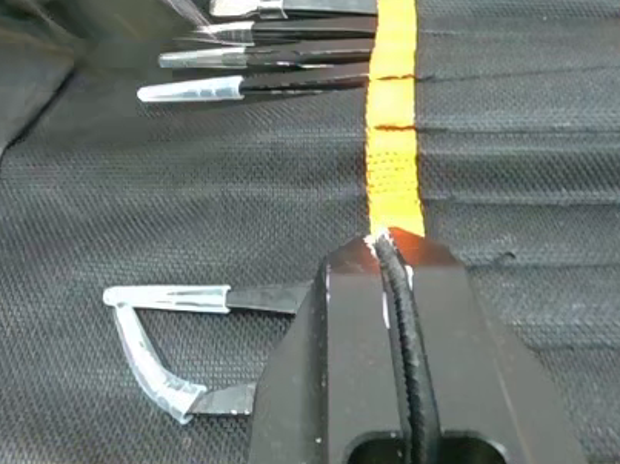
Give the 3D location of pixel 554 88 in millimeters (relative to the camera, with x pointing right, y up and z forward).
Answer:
(51, 30, 124)

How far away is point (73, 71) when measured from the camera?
16.4 centimetres

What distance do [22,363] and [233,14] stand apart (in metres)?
0.11

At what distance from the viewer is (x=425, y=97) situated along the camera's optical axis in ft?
0.42

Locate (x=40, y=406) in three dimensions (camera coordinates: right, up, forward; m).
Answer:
(-0.044, -0.029, 0.100)

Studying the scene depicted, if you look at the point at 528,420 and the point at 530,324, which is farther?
the point at 530,324

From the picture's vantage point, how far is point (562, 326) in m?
0.10

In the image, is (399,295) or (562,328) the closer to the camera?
(399,295)

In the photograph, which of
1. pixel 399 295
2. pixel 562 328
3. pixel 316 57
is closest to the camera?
pixel 399 295

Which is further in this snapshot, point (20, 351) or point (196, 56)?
point (196, 56)

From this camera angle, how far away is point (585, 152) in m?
0.12

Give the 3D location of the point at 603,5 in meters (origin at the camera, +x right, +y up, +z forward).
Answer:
(0.079, 0.061, 0.158)

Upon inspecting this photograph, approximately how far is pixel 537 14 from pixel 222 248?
4.27 inches

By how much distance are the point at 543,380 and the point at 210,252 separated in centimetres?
6.9

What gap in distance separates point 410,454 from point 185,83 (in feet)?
0.37

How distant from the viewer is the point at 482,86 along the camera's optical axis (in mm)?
129

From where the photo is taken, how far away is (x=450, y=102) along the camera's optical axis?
0.419 feet

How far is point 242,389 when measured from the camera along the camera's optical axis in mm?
99

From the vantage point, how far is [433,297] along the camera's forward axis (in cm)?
7.5

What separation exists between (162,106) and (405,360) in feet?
0.34

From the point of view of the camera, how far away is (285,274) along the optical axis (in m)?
0.11

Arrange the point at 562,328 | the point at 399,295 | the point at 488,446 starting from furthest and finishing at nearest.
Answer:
the point at 562,328, the point at 399,295, the point at 488,446

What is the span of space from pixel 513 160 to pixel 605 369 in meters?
0.04
